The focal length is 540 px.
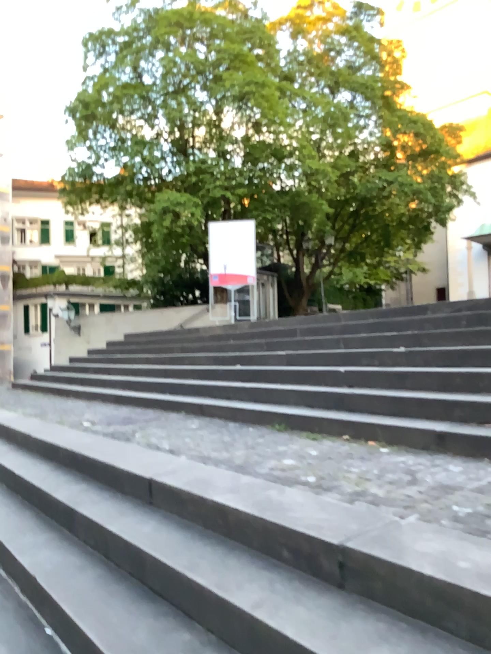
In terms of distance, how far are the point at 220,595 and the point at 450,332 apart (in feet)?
10.5

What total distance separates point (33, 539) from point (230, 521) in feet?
3.53

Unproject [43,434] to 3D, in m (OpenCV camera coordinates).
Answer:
(-1.53, 0.87, 4.12)

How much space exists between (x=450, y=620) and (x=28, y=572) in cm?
182

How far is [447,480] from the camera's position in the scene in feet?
8.31

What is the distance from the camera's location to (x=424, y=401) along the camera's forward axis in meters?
3.69

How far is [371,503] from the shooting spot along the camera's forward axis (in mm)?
2168

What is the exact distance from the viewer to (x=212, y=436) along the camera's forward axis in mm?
3611

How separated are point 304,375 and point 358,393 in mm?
807

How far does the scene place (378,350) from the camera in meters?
4.72

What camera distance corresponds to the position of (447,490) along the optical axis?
92.6 inches

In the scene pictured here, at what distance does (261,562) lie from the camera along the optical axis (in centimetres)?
203

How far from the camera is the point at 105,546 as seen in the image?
249 cm

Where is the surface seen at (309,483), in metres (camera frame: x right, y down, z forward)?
(0.29, 0.72, 2.38)

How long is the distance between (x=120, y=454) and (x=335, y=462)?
1280 mm

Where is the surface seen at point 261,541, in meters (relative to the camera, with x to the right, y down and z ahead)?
(0.06, 0.86, 2.08)

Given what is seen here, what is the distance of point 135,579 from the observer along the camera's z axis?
231cm
